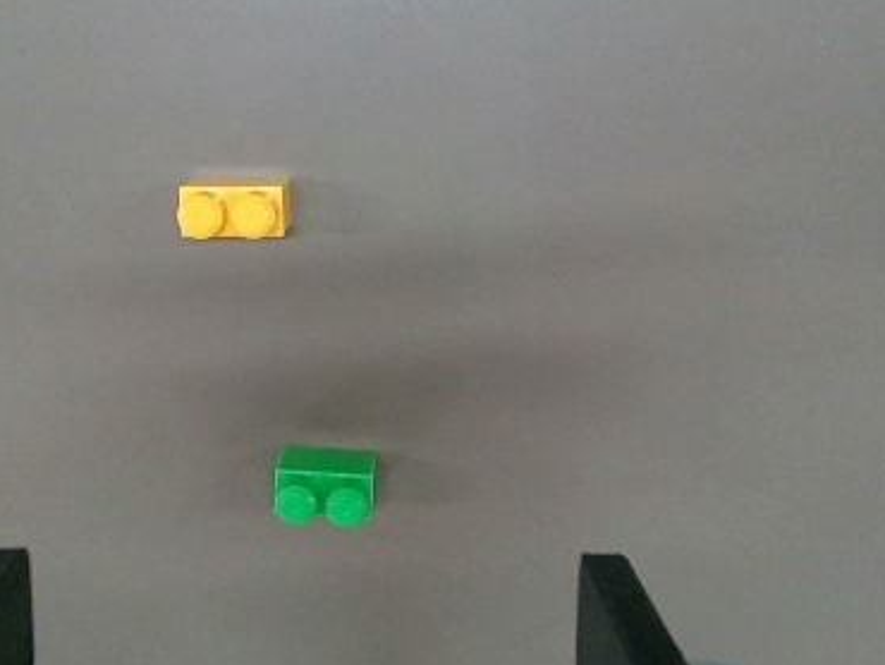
Operator question: how far should I jog the arm left/right and up/down to center on the yellow block at (214, 209) in cm?
Answer: left: 8.2 cm and up: 3.5 cm
depth of the green brick at (321, 479)
I need it in cm.
Answer: about 58.4 cm
How far ahead of the fingertips is the yellow block at (214, 209), measured along the gripper's pointing direction in cm?
Answer: about 38.9 cm
